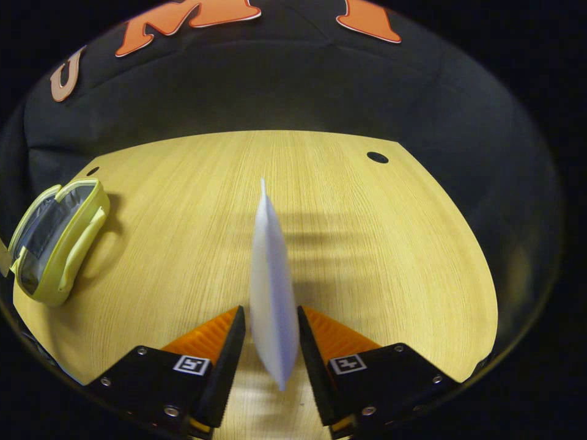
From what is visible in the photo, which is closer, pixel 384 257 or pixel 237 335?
pixel 237 335

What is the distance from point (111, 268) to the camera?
7.29 inches

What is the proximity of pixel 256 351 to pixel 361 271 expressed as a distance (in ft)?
0.492

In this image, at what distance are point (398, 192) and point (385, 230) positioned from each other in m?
0.117

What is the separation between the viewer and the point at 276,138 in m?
0.438

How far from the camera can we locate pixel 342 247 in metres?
0.236

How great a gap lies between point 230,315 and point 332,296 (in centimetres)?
11.1

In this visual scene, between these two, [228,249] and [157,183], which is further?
[157,183]

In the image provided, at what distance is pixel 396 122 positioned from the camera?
1.407 feet

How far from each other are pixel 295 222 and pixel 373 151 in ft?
1.042

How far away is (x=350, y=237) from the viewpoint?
247mm

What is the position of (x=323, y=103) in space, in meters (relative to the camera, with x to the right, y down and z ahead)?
(0.083, -0.319, 0.395)

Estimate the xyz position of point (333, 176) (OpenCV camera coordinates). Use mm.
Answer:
(73, -88, 339)

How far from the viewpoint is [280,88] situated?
1.162 ft

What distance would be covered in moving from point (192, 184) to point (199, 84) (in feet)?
0.954

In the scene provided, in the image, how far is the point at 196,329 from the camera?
3.88 inches

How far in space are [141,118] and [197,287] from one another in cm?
55.2

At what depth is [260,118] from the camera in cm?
42.9

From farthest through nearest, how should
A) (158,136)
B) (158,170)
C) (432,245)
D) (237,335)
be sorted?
(158,136) → (158,170) → (432,245) → (237,335)

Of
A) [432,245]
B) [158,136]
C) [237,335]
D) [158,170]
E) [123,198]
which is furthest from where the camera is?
[158,136]

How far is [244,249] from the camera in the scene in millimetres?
228

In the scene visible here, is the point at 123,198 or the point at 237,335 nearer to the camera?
the point at 237,335

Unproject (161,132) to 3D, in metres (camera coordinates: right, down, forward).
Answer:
(-0.369, -0.299, 0.421)
